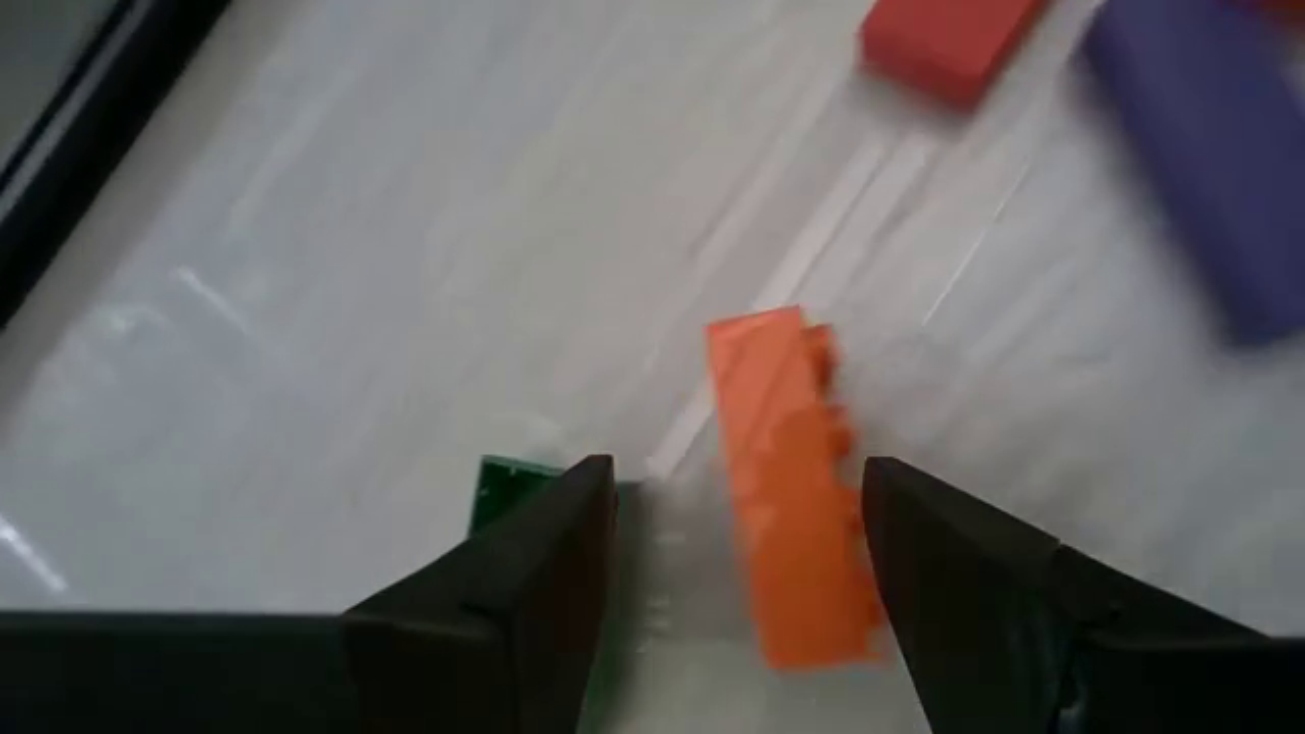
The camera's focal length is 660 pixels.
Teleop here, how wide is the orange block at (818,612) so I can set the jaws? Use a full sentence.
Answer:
From the image, the width of the orange block at (818,612) is estimated at 0.019 metres.
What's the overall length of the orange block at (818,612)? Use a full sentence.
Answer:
The physical length of the orange block at (818,612) comes to roughly 0.063 metres.
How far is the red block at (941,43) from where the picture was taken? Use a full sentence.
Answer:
The red block at (941,43) appears at a camera distance of 0.138 metres.
